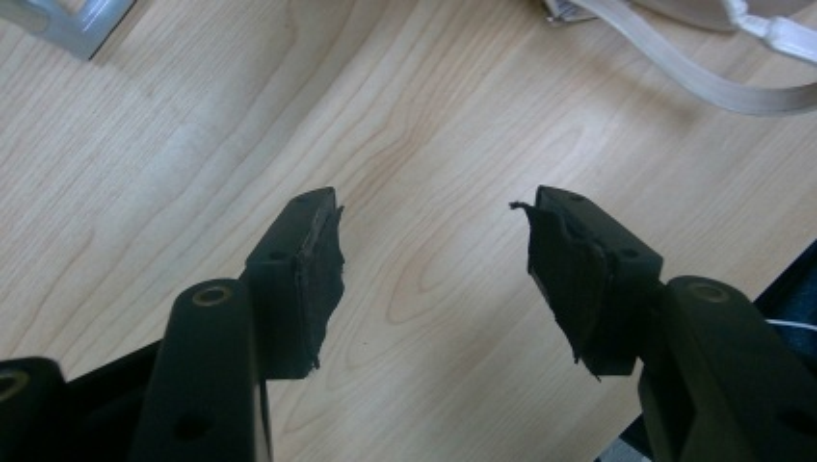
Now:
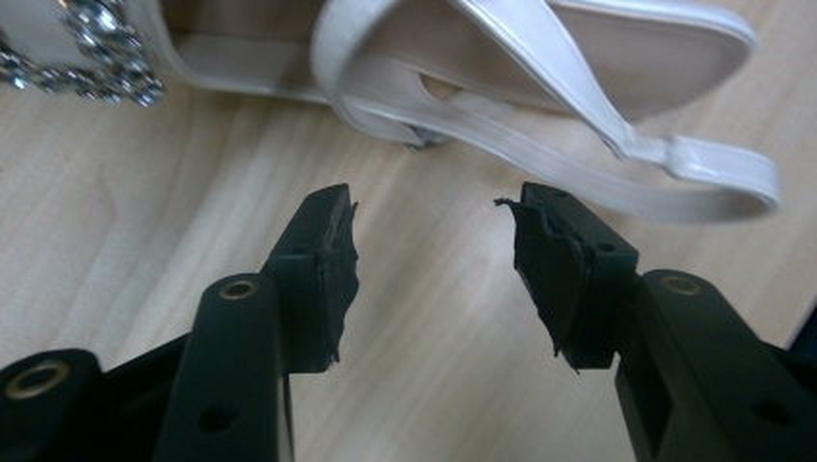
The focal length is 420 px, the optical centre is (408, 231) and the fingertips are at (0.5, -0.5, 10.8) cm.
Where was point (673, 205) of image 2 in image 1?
[751, 99]
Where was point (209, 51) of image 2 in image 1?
out of view
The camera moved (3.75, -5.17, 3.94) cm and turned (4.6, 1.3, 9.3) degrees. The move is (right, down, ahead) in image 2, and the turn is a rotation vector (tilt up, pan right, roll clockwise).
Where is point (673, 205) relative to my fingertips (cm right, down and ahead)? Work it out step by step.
In image 1: (751, 99)
Lens distortion: small
With the camera's turn undone = (751, 99) rotated by (-4.6, -1.3, -9.3) degrees = (705, 87)
Parallax in y = 87 - 205 = -118 px
Pixels from centre = 87 - 231 = -144 px
Depth = (focal length * move down - pixels from centre * move ahead) / parallax = (420 * (-5.17) - (-144) * 3.94) / (-118) = (-2171.4 - (-567.36)) / (-118) = -1604.04 / (-118) = 13.6 cm
Right of the camera = (x - centre x) * depth / focal length = (673 - 408) * 13.6 / 420 = 8.6 cm
Down from the camera = (y - centre y) * depth / focal length = (205 - 231) * 13.6 / 420 = -0.8 cm
Offset = (right, down, depth) - fingertips = (8.6, -0.8, 13.6) - (0.5, -0.5, 10.8) = (8.1, -0.3, 2.8) cm
Between the fingers? no
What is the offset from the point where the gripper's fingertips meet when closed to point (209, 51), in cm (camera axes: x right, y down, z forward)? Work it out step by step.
In image 1: out of view, so can't triangulate
Depth by eye ~ 14.0 cm
Right of the camera = (x - centre x) * depth / focal length = (209 - 408) * 14.0 / 420 = -6.6 cm
Down from the camera = (y - centre y) * depth / focal length = (51 - 231) * 14.0 / 420 = -6.0 cm
Offset = (right, down, depth) - fingertips = (-6.6, -6.0, 14.0) - (0.5, -0.5, 10.8) = (-7.1, -5.5, 3.2) cm
Between the fingers? no
